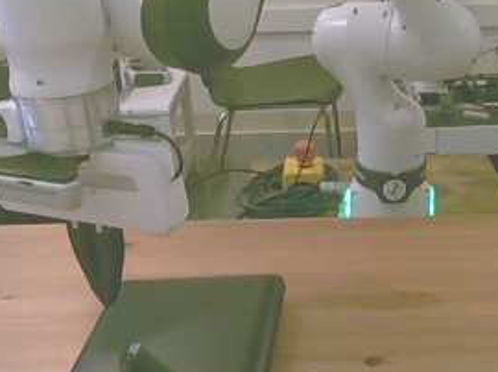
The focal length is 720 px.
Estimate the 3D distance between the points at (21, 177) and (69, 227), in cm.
6.3
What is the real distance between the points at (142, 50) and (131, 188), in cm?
11.7
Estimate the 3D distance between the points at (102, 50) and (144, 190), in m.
0.120
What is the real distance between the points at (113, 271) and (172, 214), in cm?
12.0
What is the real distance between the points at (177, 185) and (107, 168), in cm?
6.2
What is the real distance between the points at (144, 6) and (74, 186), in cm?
17.4
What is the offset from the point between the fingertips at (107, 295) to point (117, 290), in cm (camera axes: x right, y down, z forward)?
1.0, -0.6, -0.2
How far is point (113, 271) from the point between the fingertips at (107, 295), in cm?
3.5
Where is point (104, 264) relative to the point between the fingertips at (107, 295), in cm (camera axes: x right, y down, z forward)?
0.6, -3.2, -3.8
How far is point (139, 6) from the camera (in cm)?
58.0
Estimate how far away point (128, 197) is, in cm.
63.6
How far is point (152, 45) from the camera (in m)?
0.592
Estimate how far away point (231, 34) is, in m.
0.581
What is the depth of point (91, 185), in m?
0.646
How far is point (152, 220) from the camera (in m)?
0.638
